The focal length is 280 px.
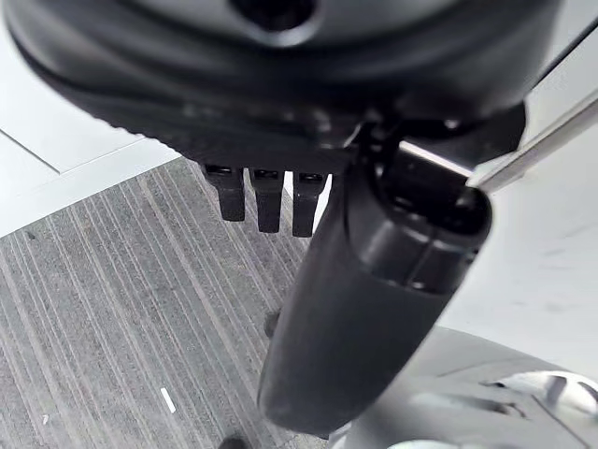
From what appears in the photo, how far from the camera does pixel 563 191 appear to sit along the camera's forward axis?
0.413 ft

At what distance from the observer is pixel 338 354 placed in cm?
7.7

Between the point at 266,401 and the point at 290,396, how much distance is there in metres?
0.02

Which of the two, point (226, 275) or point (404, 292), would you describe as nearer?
point (404, 292)

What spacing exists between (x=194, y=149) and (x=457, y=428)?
14.3cm

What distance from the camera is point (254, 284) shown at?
0.64 meters

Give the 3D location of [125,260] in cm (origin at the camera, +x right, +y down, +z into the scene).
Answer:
(-41.1, 5.3, 62.6)

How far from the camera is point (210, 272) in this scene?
63.5cm

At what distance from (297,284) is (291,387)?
3.9cm

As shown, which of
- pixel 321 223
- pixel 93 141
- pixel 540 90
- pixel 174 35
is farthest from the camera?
pixel 93 141

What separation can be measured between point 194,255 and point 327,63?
25.81 inches

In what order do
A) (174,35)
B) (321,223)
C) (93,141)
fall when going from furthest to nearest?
(93,141) > (321,223) > (174,35)

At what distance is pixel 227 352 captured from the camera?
1.967 feet

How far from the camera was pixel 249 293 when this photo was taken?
632 mm

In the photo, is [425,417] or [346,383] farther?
[425,417]

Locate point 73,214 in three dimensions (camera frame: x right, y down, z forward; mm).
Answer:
(-540, -49, 641)

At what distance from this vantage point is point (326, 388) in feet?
0.29

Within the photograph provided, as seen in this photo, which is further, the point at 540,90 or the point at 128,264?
the point at 128,264

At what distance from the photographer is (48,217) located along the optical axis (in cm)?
63.3

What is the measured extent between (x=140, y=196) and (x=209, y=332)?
35.4 centimetres

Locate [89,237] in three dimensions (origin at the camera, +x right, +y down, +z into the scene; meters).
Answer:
(-0.496, 0.002, 0.631)

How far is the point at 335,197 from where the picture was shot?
0.216 feet

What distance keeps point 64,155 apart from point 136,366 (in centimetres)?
43.2
